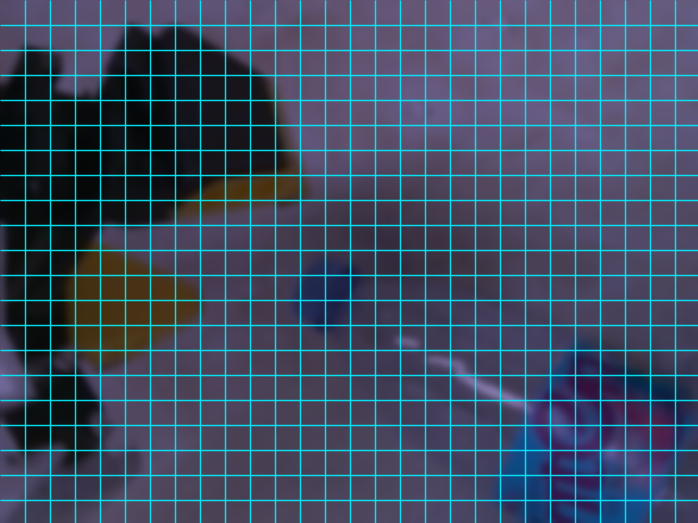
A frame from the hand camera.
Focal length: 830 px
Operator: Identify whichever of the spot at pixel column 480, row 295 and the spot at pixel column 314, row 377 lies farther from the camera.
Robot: The spot at pixel column 314, row 377.
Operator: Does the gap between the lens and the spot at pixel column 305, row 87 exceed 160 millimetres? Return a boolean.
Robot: True
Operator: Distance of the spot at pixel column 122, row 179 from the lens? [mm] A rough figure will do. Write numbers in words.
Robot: Two hundred twelve millimetres.
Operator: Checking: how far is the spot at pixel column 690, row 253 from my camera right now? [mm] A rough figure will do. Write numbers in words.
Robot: Three hundred two millimetres.
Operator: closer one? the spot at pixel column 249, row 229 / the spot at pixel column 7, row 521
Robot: The spot at pixel column 7, row 521.
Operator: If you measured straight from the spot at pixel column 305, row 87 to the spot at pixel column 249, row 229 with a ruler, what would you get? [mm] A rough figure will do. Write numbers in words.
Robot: Ninety-one millimetres.
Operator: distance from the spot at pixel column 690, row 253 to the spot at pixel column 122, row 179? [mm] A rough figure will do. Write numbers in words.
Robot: Two hundred three millimetres.
